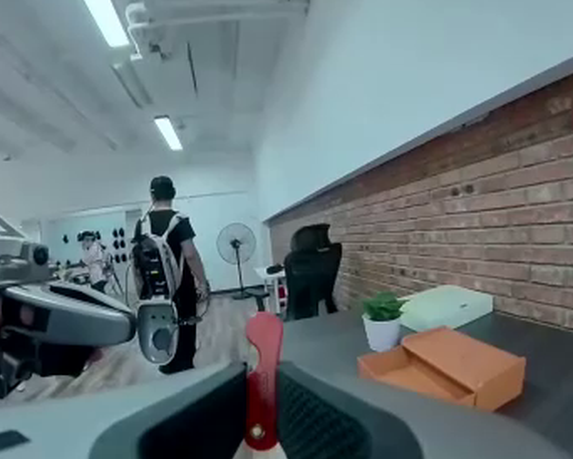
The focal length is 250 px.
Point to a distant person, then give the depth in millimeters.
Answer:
(161, 250), 1505 millimeters

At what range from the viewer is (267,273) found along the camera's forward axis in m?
2.58

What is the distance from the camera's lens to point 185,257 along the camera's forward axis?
5.720 ft

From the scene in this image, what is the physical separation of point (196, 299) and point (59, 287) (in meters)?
1.74

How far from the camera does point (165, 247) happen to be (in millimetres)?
1547

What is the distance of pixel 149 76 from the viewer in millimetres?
2179

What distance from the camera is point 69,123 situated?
10.334ft

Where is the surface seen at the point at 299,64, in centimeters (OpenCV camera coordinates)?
(13.5, -144.9, 201.7)

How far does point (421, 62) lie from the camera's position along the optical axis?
815 mm

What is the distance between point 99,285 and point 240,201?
117.40 inches

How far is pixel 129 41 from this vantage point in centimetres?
160.7

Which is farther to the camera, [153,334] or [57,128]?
[57,128]

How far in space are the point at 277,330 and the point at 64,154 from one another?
6331 millimetres

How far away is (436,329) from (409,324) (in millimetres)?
220

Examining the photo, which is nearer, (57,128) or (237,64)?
(237,64)

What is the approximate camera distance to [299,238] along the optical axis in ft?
5.36

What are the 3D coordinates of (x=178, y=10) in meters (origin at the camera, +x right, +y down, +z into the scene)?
(-0.752, -1.633, 1.433)

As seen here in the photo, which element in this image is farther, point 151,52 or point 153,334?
point 151,52
